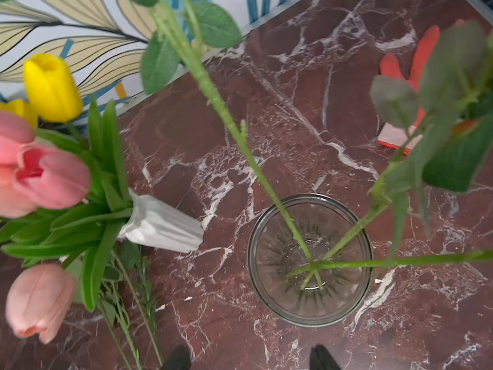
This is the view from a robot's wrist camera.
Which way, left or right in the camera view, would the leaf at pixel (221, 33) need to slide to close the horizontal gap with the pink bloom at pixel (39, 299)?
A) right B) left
B
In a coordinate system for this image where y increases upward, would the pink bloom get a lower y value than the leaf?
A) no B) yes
B
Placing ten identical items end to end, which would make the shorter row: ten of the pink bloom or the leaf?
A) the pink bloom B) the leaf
B
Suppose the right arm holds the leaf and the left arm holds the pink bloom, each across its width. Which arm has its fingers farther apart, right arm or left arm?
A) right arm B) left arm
B
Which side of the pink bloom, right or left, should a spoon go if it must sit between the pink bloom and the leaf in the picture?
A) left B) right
B
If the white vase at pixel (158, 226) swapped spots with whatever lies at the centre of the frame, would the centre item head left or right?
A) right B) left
B
